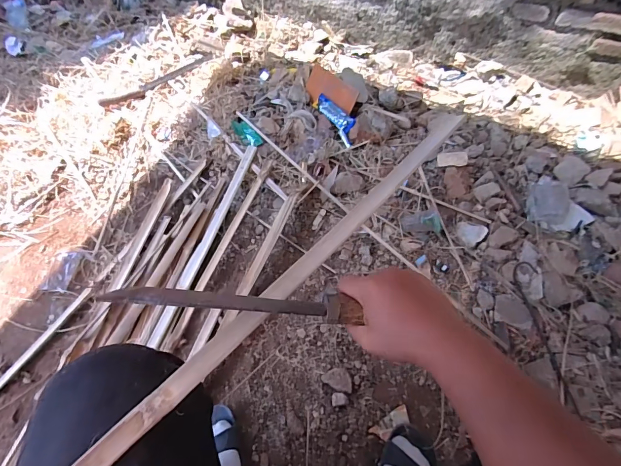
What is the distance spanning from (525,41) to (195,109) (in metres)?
1.087

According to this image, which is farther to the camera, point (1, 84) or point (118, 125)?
point (1, 84)

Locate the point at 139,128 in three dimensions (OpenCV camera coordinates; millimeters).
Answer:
(-520, -319, 1118)

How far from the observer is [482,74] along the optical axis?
126.4 cm

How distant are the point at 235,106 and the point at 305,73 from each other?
10.83 inches

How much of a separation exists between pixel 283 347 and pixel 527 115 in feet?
3.516

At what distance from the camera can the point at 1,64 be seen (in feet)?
4.304

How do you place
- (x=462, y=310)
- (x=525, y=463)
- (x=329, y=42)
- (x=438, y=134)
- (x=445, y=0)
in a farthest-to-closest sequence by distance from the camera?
(x=329, y=42) → (x=445, y=0) → (x=462, y=310) → (x=438, y=134) → (x=525, y=463)

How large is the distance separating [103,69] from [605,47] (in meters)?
1.610

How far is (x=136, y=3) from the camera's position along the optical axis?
1507mm

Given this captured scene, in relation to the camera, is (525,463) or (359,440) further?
(359,440)

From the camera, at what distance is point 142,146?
3.621ft

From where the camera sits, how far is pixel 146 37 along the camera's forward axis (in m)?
1.360

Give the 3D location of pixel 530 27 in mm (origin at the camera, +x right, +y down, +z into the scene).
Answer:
(700, -654, 1170)

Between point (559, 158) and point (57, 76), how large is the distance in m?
1.597

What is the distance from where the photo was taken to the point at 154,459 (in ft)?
1.144

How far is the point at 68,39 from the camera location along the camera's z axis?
1386mm

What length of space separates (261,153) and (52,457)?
2.779 feet

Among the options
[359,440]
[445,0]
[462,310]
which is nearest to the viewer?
[359,440]

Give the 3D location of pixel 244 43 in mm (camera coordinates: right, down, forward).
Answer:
(-247, -709, 1378)

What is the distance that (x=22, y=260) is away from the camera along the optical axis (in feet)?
3.049

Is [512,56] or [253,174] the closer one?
[253,174]

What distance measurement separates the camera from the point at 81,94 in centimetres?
115.8
